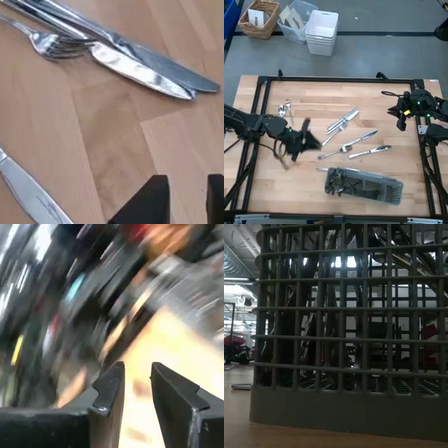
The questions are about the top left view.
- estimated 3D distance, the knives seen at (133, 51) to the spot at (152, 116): 7 cm.
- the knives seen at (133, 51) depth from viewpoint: 34 cm.
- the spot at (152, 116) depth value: 31 cm.
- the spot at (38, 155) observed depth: 30 cm.
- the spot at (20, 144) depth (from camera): 30 cm.
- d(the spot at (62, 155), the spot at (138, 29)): 15 cm.
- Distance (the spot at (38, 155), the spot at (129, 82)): 10 cm.
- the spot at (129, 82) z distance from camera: 33 cm.
